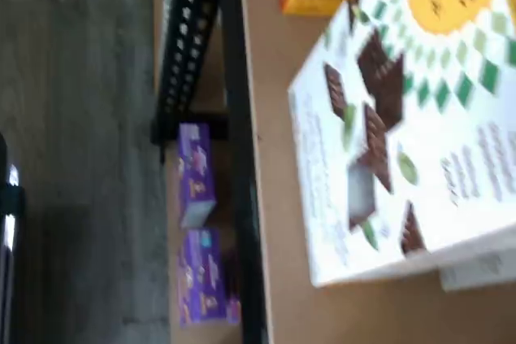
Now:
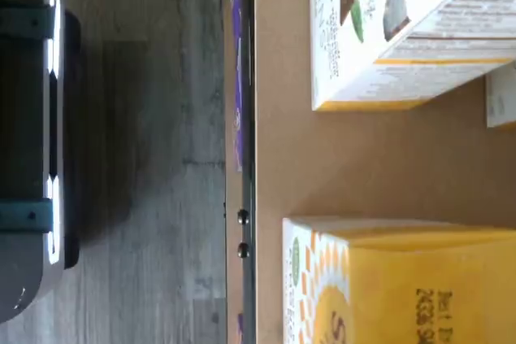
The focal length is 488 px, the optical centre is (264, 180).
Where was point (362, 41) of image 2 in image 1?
[376, 249]
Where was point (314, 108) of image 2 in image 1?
[315, 284]
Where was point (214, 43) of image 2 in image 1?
[155, 203]
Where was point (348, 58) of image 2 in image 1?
[360, 257]
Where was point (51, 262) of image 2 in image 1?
out of view
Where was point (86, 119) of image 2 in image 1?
[22, 284]
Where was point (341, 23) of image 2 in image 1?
[349, 231]
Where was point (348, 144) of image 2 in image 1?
[344, 313]
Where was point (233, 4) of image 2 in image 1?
[183, 175]
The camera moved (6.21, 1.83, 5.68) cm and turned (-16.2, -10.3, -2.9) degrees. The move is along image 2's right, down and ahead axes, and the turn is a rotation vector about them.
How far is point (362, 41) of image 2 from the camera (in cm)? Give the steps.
Match in image 1: (376, 249)
Lens distortion: small
Corrected for the turn = (376, 249) rotated by (16.2, 10.3, 2.9) degrees = (473, 118)
Disparity in x = 473 - 362 = 111 px
Pixels from centre = 473 - 264 = 209 px
Depth = (focal length · move right - pixels from centre · move ahead) / disparity = (488 · 6.21 - 209 · 5.68) / 111 = (3030.48 - 1187.12) / 111 = 1843.36 / 111 = 16.6 cm
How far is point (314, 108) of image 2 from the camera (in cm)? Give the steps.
Match in image 1: (315, 284)
Lens distortion: small
Corrected for the turn = (315, 284) rotated by (16.2, 10.3, 2.9) degrees = (403, 150)
Disparity in x = 403 - 314 = 89 px
Pixels from centre = 403 - 264 = 139 px
Depth = (focal length · move right - pixels from centre · move ahead) / disparity = (488 · 6.21 - 139 · 5.68) / 89 = (3030.48 - 789.52) / 89 = 2240.96 / 89 = 25.2 cm
